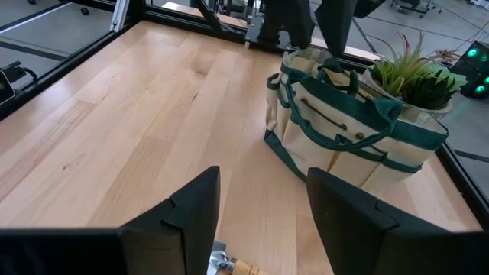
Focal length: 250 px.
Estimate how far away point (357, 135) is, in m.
0.27
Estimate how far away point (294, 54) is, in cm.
35.6
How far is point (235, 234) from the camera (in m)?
0.29
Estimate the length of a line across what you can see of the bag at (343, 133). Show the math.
True size ≈ 20.5 cm
Edges: (267, 87), (410, 174)
Size in pixels = sqrt((410 - 267)^2 + (174 - 87)^2) = 167 px
